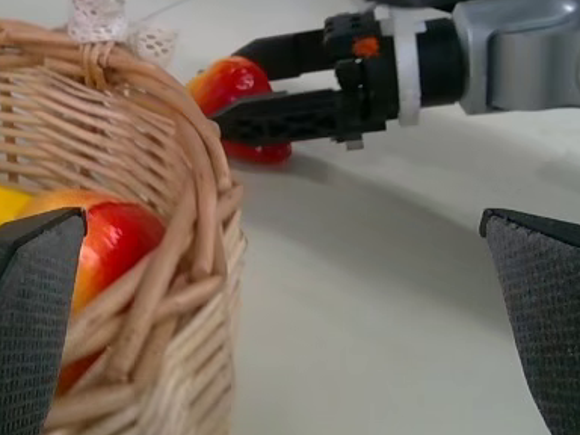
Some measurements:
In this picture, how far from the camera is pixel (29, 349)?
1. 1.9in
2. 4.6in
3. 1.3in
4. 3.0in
4.
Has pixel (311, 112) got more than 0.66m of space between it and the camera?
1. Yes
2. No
2.
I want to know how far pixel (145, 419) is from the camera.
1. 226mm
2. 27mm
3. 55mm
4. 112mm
4.
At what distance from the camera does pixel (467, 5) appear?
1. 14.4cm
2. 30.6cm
2.
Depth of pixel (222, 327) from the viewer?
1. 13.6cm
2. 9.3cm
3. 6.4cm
1.
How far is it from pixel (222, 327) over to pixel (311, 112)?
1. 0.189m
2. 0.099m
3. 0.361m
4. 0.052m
1.
